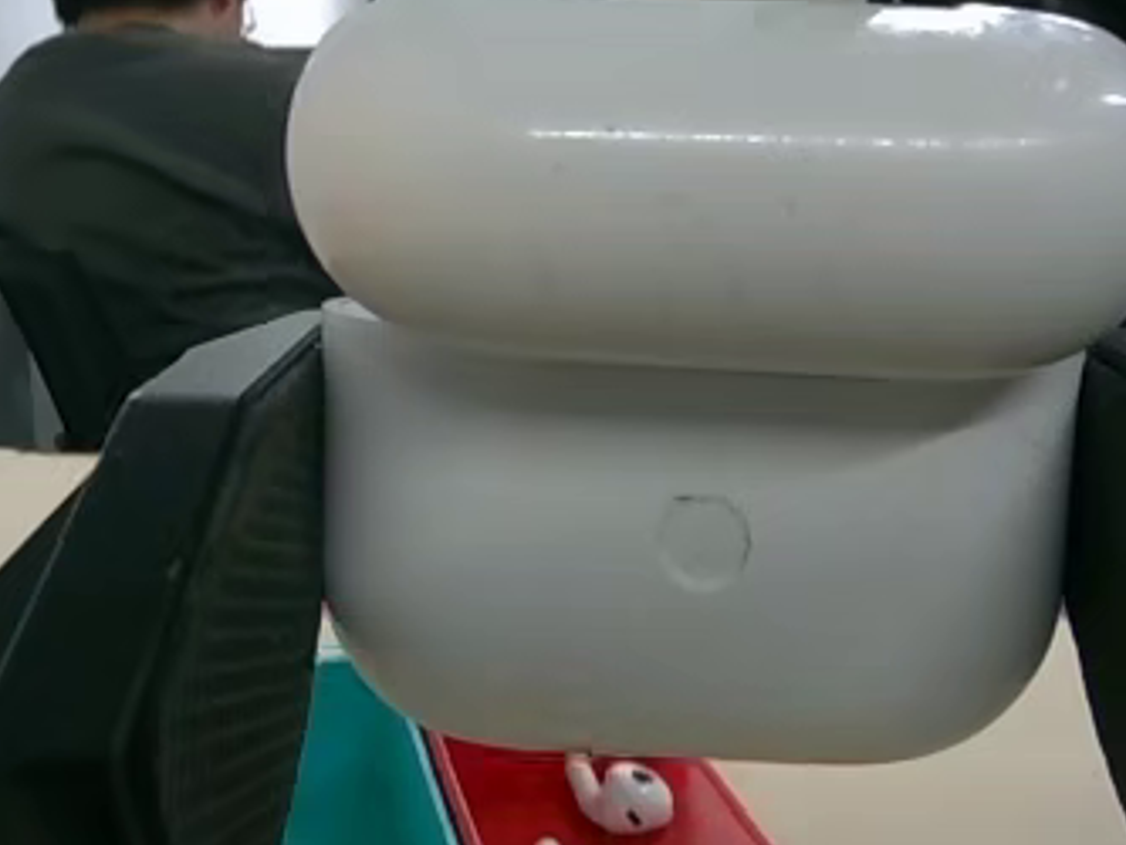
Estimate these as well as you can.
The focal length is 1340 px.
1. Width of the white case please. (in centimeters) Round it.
About 5 centimetres
